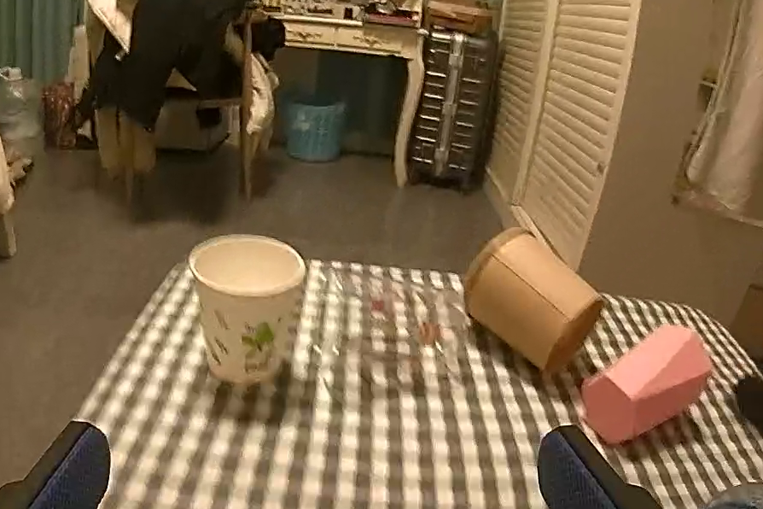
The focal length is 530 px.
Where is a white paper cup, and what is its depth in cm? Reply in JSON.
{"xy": [235, 324], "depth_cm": 31.2}
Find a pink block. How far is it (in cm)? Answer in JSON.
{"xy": [662, 374], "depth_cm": 29.4}
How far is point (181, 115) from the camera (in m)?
2.228
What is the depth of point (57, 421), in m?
0.902
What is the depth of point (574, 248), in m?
1.273
